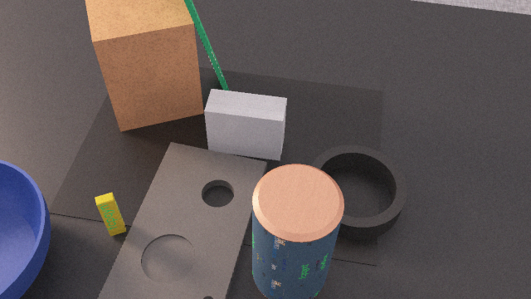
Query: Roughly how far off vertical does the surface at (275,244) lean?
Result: 0 degrees
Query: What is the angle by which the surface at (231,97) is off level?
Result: 0 degrees
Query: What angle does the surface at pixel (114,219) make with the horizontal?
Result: 90 degrees
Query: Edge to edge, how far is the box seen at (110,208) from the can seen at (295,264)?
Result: 124 millimetres
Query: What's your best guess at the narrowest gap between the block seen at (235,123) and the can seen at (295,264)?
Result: 92 millimetres
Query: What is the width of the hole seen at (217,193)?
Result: 32 millimetres
